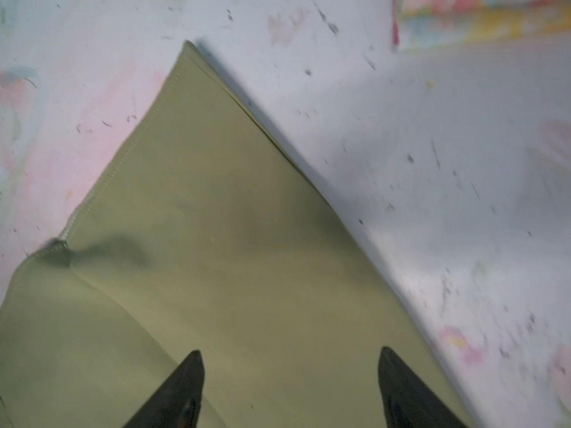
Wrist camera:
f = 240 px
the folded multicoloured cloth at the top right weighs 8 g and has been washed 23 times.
Query: Which object lies further away from the lens, the spot at (142, 166) or the spot at (353, 268)?
Result: the spot at (142, 166)
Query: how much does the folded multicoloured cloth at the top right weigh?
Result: 8 g
Query: What's the camera-distance offset of the spot at (102, 301) beyond the spot at (534, 198)?
Result: about 0.059 meters
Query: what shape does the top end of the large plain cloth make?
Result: a pointed corner
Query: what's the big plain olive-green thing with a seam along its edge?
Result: a piece of fabric
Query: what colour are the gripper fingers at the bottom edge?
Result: black
